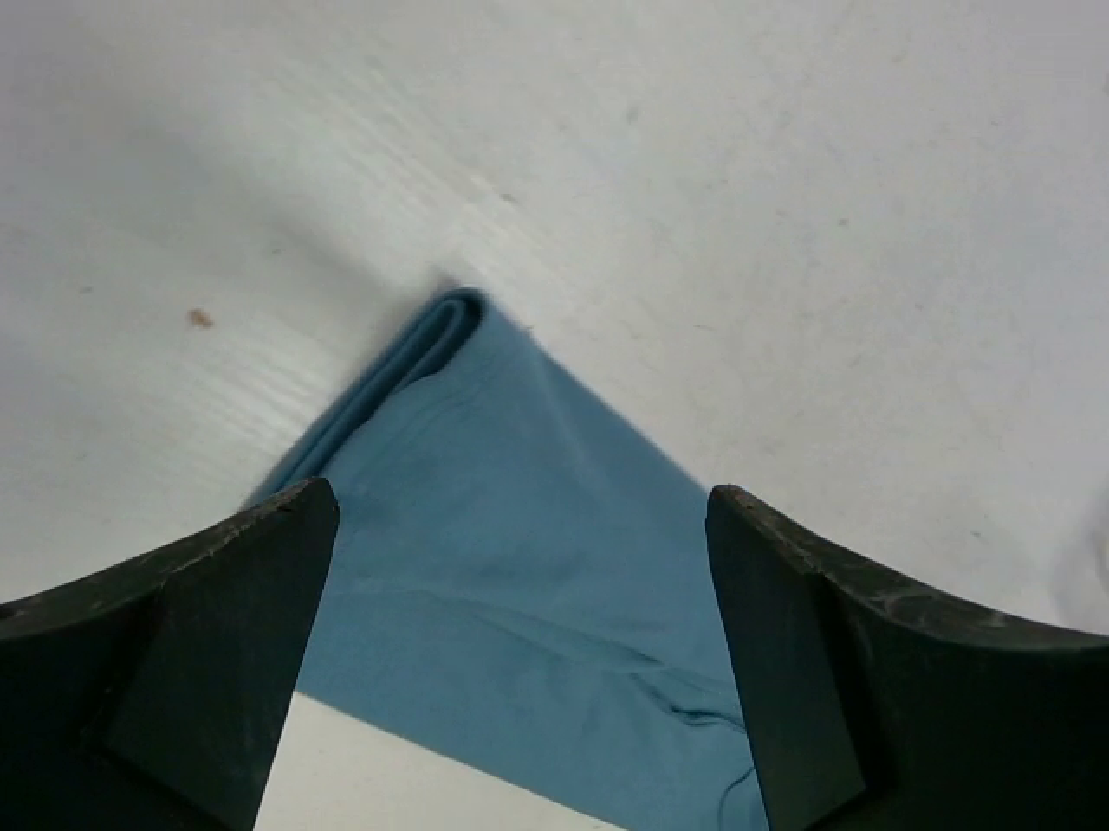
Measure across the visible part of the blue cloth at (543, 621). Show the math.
Physical size ≈ 16.7 cm
Opposite edges: (432, 747), (678, 470)
Apparent size = √((678 − 432)² + (747 − 470)²) = 370 px
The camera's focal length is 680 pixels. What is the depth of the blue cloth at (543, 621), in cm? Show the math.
Distance from the camera = focal length × physical size / apparent size = 680 × 16.7 / 370 = 30.7 cm
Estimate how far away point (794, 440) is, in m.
0.325
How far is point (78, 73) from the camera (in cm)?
16.7
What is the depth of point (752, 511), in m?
0.122
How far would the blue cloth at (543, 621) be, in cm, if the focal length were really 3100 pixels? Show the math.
Distance from the camera = focal length × physical size / apparent size = 3100 × 16.7 / 370 = 139.9 cm
